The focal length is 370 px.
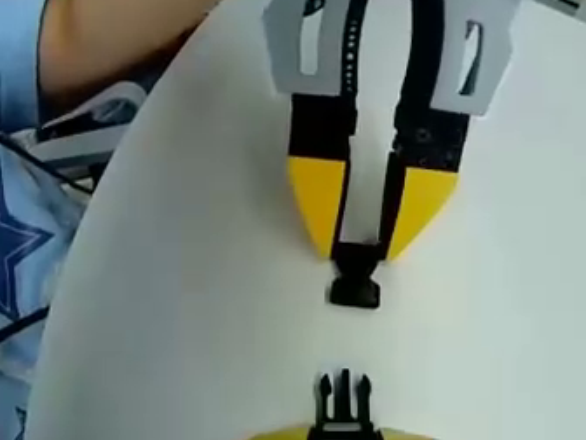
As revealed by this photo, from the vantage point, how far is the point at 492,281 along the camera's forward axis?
14.8 cm

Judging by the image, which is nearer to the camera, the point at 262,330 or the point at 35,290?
the point at 262,330

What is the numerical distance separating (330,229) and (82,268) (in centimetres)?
12.2

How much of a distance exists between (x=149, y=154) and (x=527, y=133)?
0.805 feet

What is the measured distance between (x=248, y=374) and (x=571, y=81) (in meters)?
0.39

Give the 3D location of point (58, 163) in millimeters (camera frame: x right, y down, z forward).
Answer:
(-346, -94, 457)

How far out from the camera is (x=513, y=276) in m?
0.15

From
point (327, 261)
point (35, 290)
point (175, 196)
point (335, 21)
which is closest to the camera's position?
point (335, 21)

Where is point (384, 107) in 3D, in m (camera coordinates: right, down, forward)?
(0.056, -0.073, 0.222)

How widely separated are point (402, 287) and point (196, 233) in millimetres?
96

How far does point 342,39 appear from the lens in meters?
0.11

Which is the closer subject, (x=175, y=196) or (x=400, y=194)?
(x=400, y=194)

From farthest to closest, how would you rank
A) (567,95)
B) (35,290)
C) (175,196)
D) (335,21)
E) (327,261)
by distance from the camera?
(567,95) → (35,290) → (175,196) → (327,261) → (335,21)

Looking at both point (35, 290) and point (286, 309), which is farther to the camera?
point (35, 290)

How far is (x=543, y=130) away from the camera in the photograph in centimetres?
21.8

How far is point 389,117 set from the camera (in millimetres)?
216

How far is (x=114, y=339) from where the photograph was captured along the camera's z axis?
0.454 ft

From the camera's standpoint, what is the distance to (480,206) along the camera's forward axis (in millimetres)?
174

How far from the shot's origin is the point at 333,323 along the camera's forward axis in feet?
0.46

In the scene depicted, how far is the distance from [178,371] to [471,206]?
159mm

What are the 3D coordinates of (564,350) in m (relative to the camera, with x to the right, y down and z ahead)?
(0.123, 0.056, 0.126)

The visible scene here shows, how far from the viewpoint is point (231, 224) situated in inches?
6.71

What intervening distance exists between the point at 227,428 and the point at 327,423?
37mm
